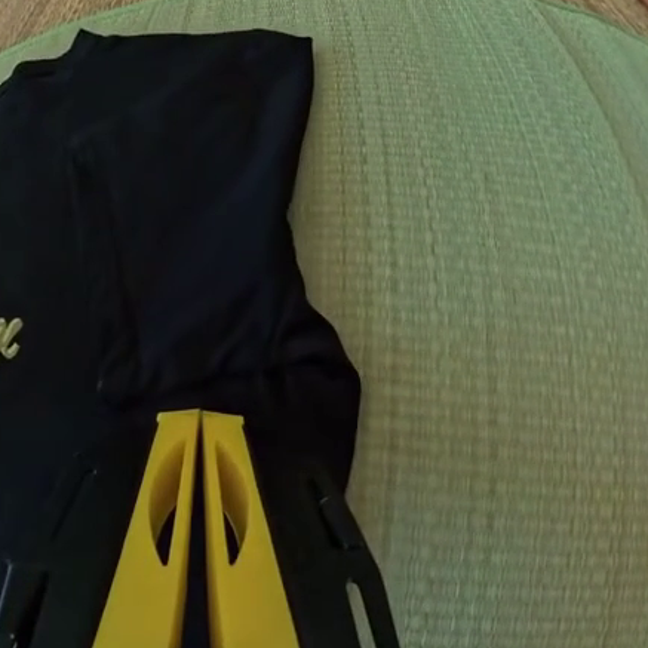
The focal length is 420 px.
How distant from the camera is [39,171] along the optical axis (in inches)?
12.78

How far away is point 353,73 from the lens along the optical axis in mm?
346

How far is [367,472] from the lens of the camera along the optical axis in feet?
0.779

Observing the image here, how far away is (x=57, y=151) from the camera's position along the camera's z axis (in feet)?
1.095

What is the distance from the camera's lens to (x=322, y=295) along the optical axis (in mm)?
279

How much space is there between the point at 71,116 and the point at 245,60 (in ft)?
0.578

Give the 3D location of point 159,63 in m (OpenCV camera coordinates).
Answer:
(-0.140, -0.270, 0.366)

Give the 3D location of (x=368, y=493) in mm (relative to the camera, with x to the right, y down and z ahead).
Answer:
(29, 95, 233)

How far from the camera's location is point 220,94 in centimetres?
32.5

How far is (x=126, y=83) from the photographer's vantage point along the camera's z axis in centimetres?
35.9

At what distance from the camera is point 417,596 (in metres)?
0.209

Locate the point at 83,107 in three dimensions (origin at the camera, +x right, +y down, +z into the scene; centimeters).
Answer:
(-21.7, -23.2, 35.4)

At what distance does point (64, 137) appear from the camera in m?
0.340
